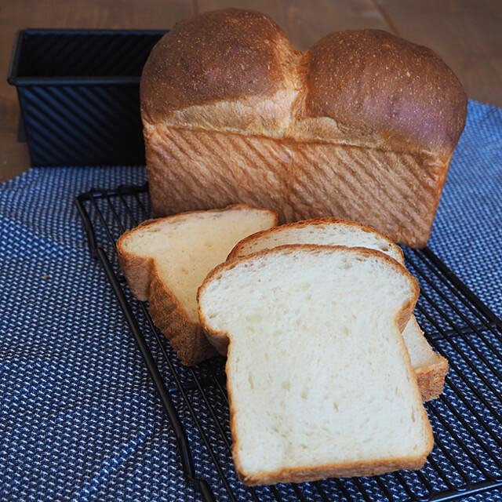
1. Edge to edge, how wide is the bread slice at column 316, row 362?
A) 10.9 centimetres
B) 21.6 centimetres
A)
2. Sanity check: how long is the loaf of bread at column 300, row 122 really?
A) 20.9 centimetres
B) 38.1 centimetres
A)
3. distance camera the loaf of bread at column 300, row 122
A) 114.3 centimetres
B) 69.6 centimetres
B)
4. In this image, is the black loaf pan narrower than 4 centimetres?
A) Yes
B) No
B)
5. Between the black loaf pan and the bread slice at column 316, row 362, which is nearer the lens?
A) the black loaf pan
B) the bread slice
B)
